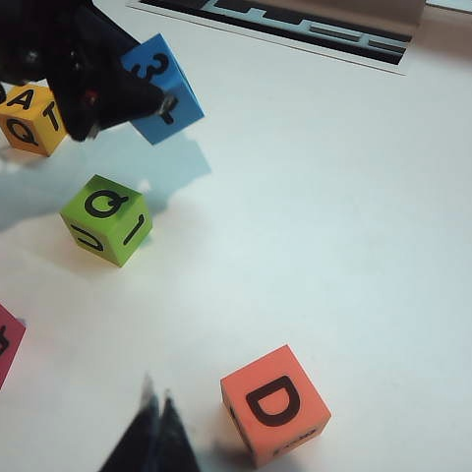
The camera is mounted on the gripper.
Query: If the gripper drifted off the yellow block at <29, 118> and ended up over the blue block at <150, 59>, which way did it drift, right or left?
Result: right
Query: If the image were rotated 90 degrees clockwise, would the yellow block at <29, 118> be below or above the lime-green block at <107, 218>?
Result: above
Query: Splitting the photo into two halves along a vertical line through the gripper, is the lime-green block at <107, 218> missing from the right or left part?
Result: right
Query: If the photo is trimmed a little at a time from the bottom, which of the yellow block at <29, 118> or the lime-green block at <107, 218> gets cut off first?
Result: the lime-green block
Query: Relative to the blue block at <150, 59>, is steering to the left a move toward or away from it?
Result: toward
